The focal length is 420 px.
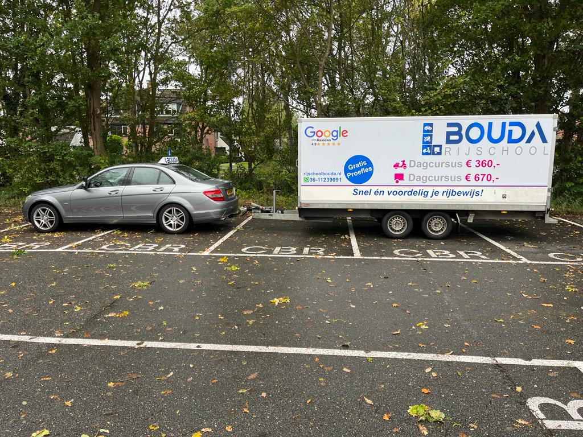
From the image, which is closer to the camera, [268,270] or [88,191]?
[268,270]

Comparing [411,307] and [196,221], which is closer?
[411,307]

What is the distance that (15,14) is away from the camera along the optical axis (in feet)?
43.9

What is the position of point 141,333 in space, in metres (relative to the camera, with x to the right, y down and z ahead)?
(-1.59, 1.22, 4.43)

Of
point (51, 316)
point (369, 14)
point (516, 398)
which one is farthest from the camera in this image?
point (369, 14)

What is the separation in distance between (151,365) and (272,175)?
38.9 feet

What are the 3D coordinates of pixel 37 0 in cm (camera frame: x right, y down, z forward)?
(-826, -711, 1362)

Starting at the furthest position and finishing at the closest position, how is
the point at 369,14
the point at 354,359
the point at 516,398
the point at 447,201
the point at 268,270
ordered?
the point at 369,14 > the point at 447,201 > the point at 268,270 > the point at 354,359 > the point at 516,398

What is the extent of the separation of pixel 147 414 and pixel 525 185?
8316 millimetres

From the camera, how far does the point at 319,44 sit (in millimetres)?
16484

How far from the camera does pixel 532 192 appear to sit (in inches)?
338

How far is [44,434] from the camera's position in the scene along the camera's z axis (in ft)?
9.31

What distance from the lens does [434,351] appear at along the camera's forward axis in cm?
401

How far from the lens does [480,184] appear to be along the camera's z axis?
341 inches

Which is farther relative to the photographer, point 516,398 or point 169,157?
point 169,157

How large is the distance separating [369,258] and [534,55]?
10.5 meters

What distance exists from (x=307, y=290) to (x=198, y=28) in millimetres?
13659

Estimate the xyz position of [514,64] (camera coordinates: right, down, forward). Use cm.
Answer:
(690, -478, 1295)

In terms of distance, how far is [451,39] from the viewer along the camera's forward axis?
47.0ft

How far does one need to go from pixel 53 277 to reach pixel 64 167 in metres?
9.95

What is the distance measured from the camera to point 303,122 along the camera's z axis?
8.88 meters

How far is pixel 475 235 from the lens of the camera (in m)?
9.67

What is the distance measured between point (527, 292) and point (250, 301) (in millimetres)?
3781
